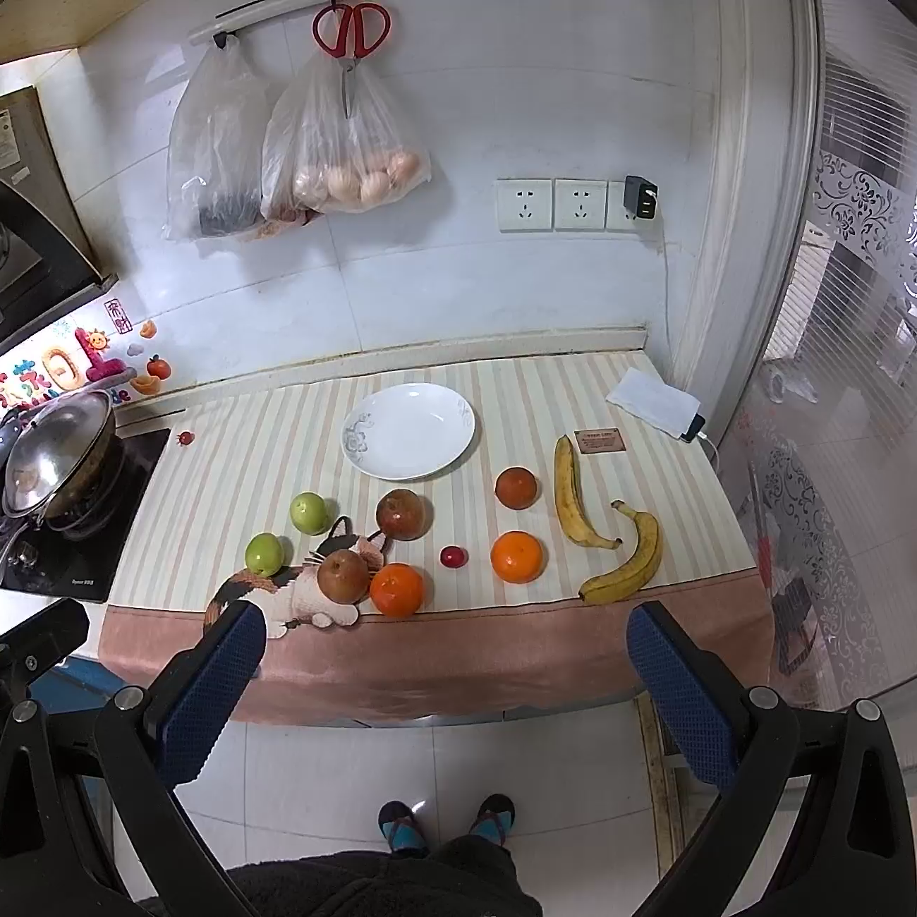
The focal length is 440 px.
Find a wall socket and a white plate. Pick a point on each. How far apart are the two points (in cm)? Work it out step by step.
Wall socket: at (520, 199), depth ≈ 56.7 cm
White plate: at (407, 431), depth ≈ 69.8 cm
Gap across the image ≈ 39.7 cm
Depth gap = 69.8 - 56.7 = 13.1 cm
Distance = √(gap across the image² + depth gap²) = √(39.7² + 13.1²) = 41.8 cm
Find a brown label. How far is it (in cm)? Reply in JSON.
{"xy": [591, 441], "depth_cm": 65.0}
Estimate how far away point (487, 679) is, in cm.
46.4
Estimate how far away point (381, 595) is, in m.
0.487
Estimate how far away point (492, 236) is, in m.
0.623
